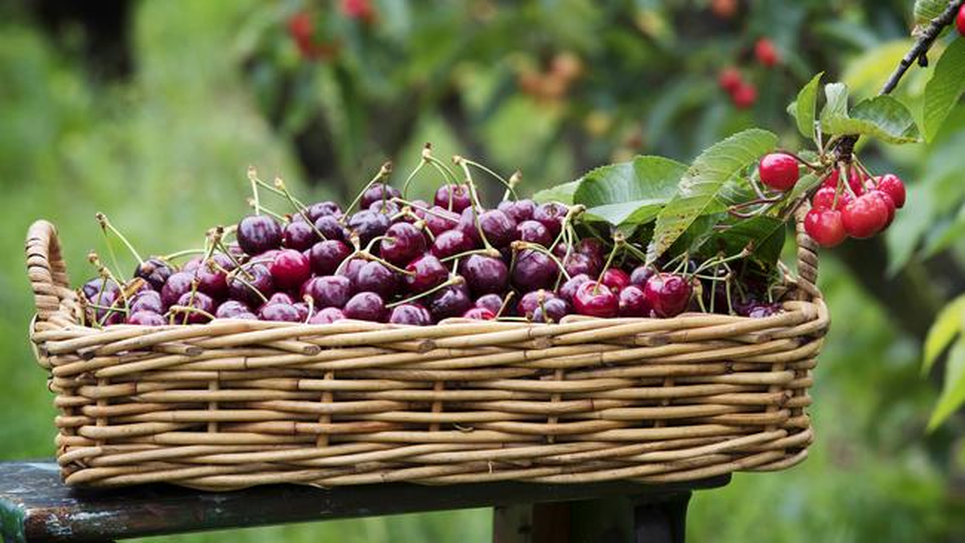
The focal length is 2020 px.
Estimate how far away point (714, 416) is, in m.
1.113
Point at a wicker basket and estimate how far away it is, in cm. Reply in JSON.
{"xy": [425, 393], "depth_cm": 106.3}
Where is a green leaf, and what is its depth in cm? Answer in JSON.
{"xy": [707, 186], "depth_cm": 110.2}
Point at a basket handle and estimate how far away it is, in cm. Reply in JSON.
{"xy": [49, 276], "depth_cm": 111.9}
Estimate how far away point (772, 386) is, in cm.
111.7
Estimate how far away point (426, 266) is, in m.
1.116
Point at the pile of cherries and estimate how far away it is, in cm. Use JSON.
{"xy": [403, 270], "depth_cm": 111.4}
